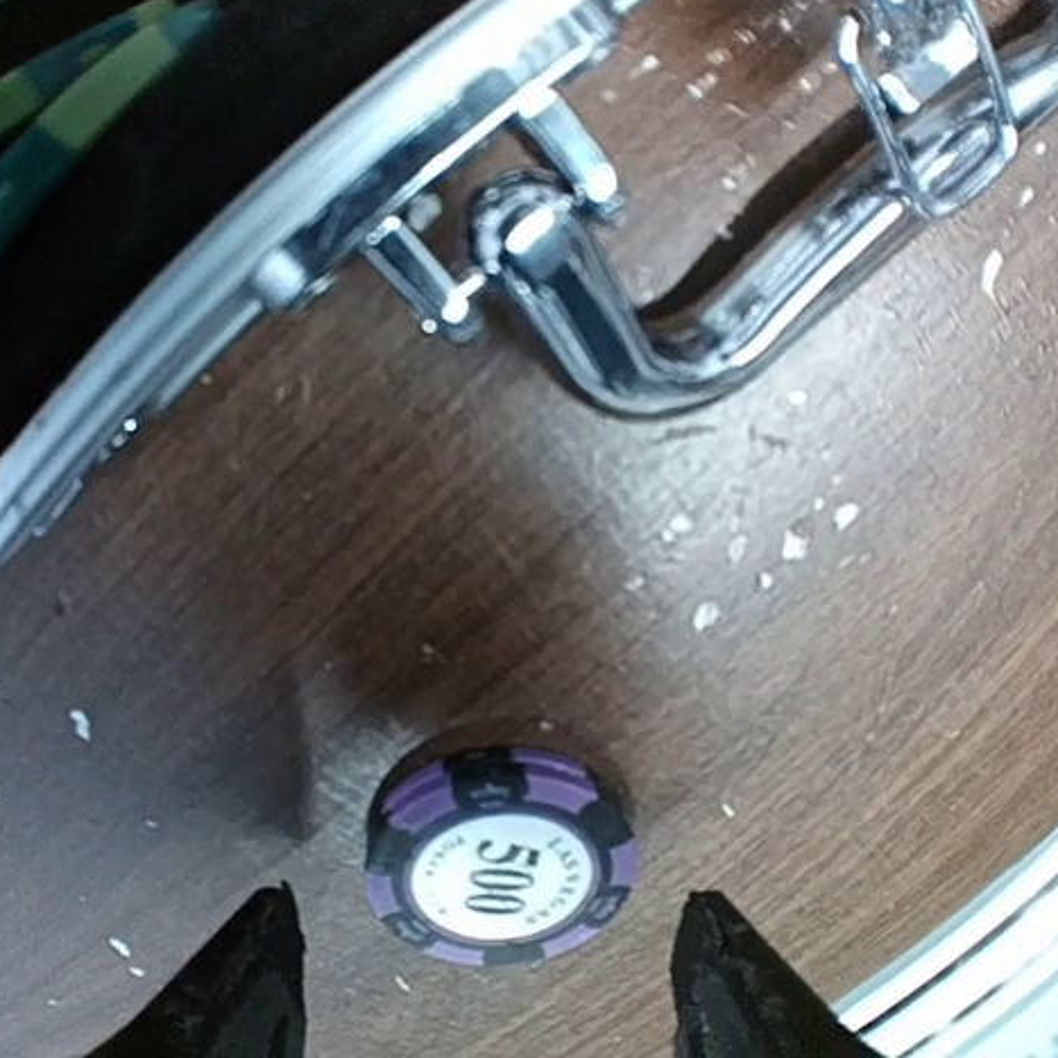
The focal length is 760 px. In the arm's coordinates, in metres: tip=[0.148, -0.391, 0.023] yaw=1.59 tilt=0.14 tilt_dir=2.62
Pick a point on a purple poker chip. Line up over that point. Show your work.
Purple poker chip: at (501, 848)
Going straight down, the gripper lands at: (482, 886)
Gap right in the picture ~ 0.002 m
Gap up in the picture ~ 0.008 m
Picture right, in the arm's axes = (cos(yaw), sin(yaw)) = (cos(1.59), sin(1.59)) = (-0.019, 1.000)
Picture up, in the arm's axes = (-sin(yaw), cos(yaw)) = (-1.000, -0.019)
Move = gap right * picture right + gap up * picture up = 0.002 * (-0.019, 1.000) + 0.008 * (-1.000, -0.019) = (-0.008, 0.002) m
New position = tip + move = (0.148, -0.391) + (-0.008, 0.002) = (0.140, -0.389) m
Distance to move = sqrt((-0.008)**2 + 0.002**2) = 0.008 m
Lined up already (within 0.02 m)? 0.008 < 0.02, so yes
